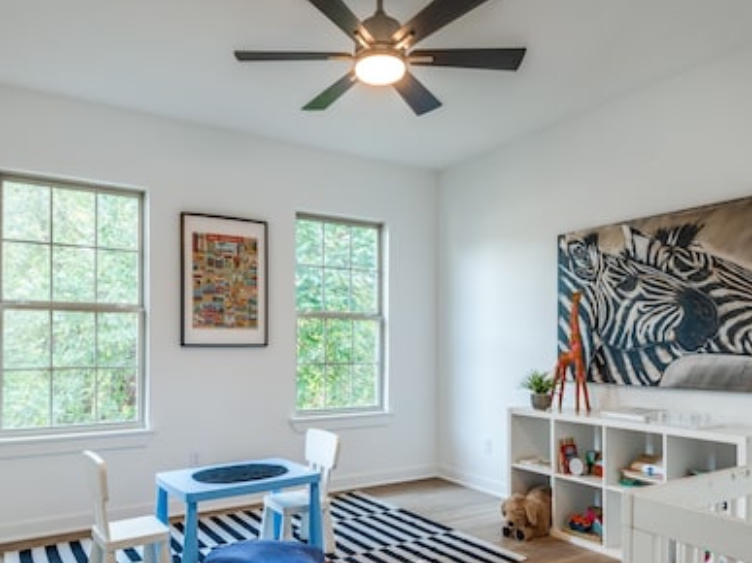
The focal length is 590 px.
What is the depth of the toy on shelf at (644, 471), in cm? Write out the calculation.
Edges: (620, 471), (663, 471)
Real size: about 24.0 cm
Size in the image = 663 - 620 = 43 px
Distance = focal length * real size / size in the image = 590 * 24.0 / 43 = 329.3 cm
